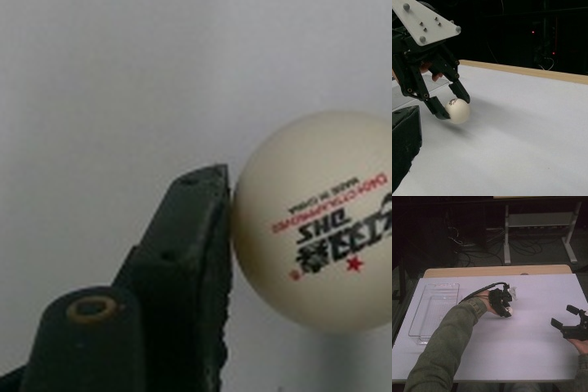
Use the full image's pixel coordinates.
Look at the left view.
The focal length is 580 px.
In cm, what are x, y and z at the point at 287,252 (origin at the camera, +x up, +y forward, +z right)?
(-0.8, 7.8, 1.3)

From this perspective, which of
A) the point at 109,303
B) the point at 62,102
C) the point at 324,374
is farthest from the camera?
the point at 62,102

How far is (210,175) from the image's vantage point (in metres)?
0.096

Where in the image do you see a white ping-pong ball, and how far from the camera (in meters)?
[342, 220], 0.075 meters

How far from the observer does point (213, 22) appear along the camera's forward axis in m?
0.163

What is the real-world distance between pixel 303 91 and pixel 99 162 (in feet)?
0.200

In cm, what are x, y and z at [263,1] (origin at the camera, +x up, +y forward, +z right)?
(5.5, 16.0, 1.9)

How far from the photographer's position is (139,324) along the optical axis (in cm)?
6.6

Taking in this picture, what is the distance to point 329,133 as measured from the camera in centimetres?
8.2

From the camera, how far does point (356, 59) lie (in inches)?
5.99

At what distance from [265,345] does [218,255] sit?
0.078 m

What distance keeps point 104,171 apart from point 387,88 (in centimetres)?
8.2

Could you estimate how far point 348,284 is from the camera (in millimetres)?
76

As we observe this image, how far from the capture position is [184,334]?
7.2 centimetres

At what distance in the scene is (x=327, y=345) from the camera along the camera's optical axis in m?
0.149

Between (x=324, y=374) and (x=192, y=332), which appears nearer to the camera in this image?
(x=192, y=332)

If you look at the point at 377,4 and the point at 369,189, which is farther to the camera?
the point at 377,4

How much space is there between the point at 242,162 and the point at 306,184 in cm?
8.1
